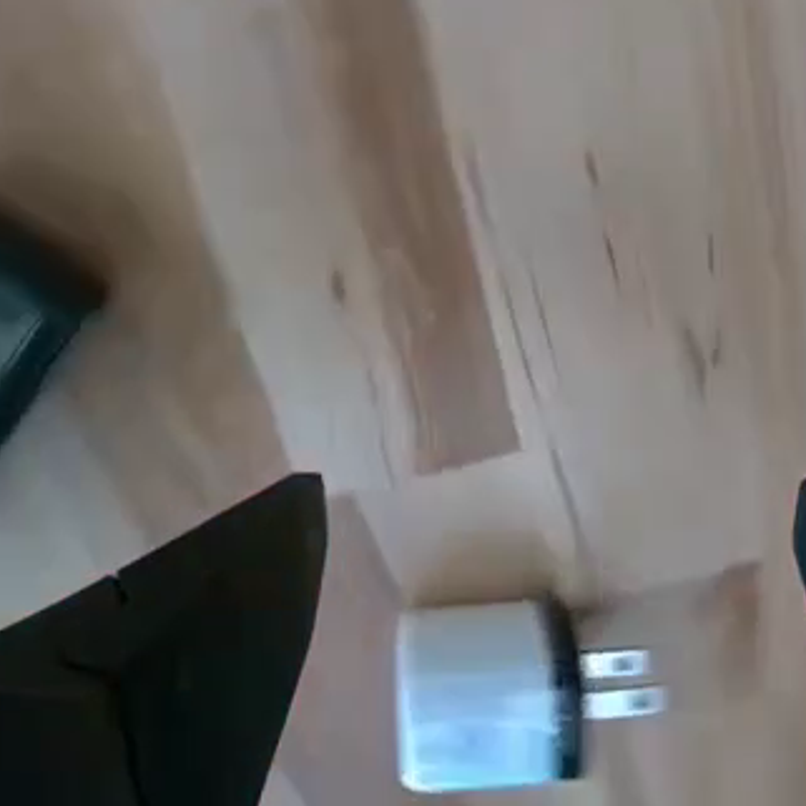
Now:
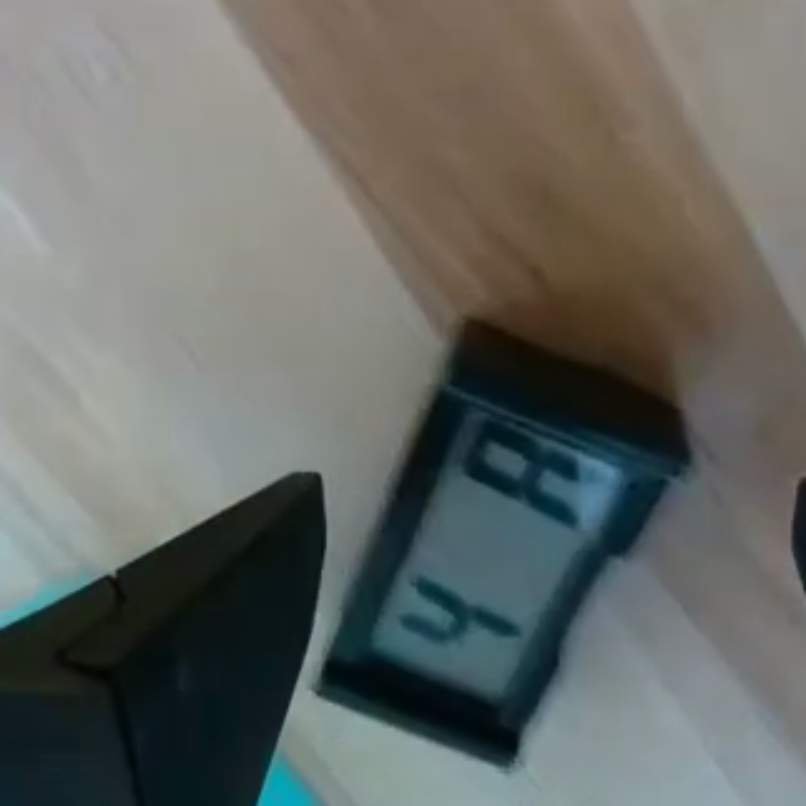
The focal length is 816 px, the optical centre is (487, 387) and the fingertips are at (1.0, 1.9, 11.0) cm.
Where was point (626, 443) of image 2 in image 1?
[40, 294]
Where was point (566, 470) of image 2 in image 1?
out of view
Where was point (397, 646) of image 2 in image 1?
out of view
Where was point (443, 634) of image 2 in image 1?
out of view
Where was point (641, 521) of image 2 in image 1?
[49, 362]
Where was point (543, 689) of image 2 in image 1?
out of view
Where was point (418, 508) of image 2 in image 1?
out of view
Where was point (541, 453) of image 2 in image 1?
out of view
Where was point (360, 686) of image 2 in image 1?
out of view
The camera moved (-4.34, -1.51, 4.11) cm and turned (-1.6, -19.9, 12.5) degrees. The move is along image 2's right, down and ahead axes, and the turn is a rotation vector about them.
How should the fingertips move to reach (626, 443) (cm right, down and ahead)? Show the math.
Same point in image 1: (40, 294)
Lens distortion: small
Without the rotation = (40, 294) rotated by (1.6, 19.9, -12.5) degrees = (348, 342)
Disparity in x = 348 - 626 = -278 px
Pixels from centre = 348 - 487 = -139 px
Depth = (focal length * move right - pixels from centre * move ahead) / disparity = (816 * (-4.34) - (-139) * 4.11) / (-278) = (-3541.44 - (-571.29)) / (-278) = -2970.15 / (-278) = 10.7 cm
Right of the camera = (x - centre x) * depth / focal length = (626 - 487) * 10.7 / 816 = 1.8 cm
Down from the camera = (y - centre y) * depth / focal length = (443 - 387) * 10.7 / 816 = 0.7 cm
Offset = (right, down, depth) - fingertips = (1.8, 0.7, 10.7) - (1.0, 1.9, 11.0) = (0.8, -1.2, -0.3) cm
Between the fingers? maybe
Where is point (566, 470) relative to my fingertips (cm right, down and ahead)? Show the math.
Same point in image 1: out of view, so can't triangulate
Depth ~ 10.7 cm
Right of the camera = (x - centre x) * depth / focal length = (566 - 487) * 10.7 / 816 = 1.0 cm
Down from the camera = (y - centre y) * depth / focal length = (470 - 387) * 10.7 / 816 = 1.1 cm
Offset = (right, down, depth) - fingertips = (1.0, 1.1, 10.7) - (1.0, 1.9, 11.0) = (0.0, -0.8, -0.3) cm
Between the fingers? yes
